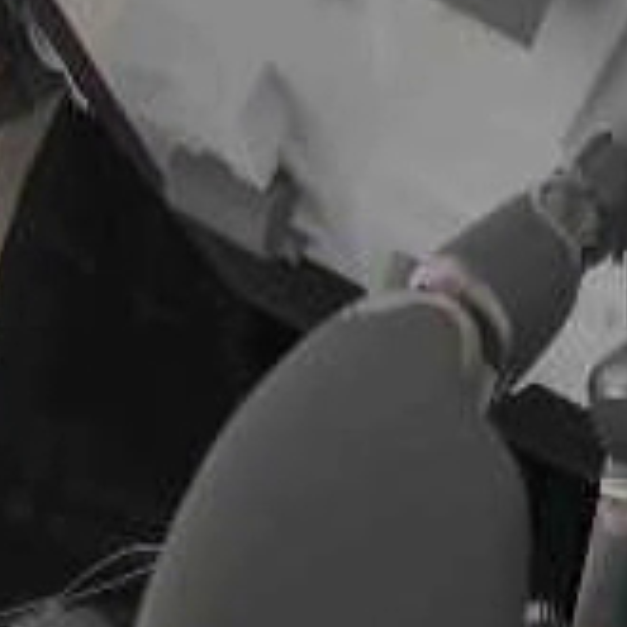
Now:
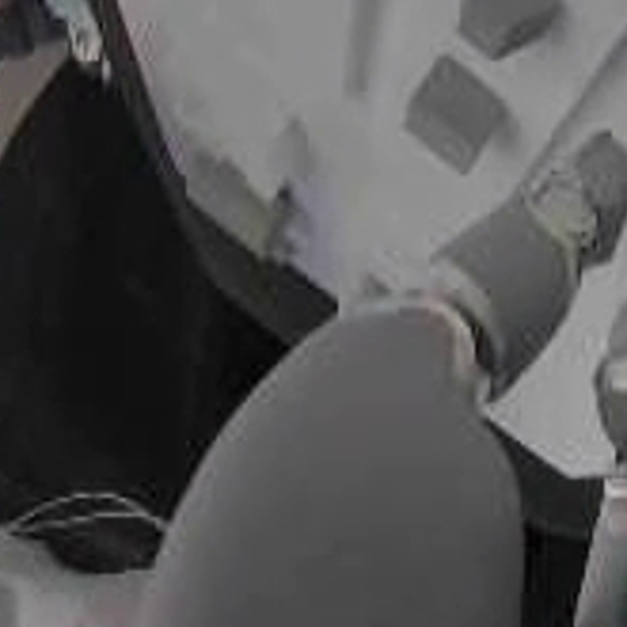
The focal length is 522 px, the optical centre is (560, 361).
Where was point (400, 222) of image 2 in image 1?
[429, 175]
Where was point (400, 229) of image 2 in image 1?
[430, 186]
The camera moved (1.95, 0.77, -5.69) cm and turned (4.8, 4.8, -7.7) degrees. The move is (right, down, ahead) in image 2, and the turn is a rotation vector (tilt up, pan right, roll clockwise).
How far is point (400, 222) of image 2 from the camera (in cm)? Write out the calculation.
Same point in image 1: (429, 175)
Lens distortion: too large to triangulate
Depth ~ 22.6 cm
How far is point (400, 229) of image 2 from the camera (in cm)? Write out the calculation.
Same point in image 1: (430, 186)
Lens distortion: too large to triangulate
Depth ~ 23.2 cm
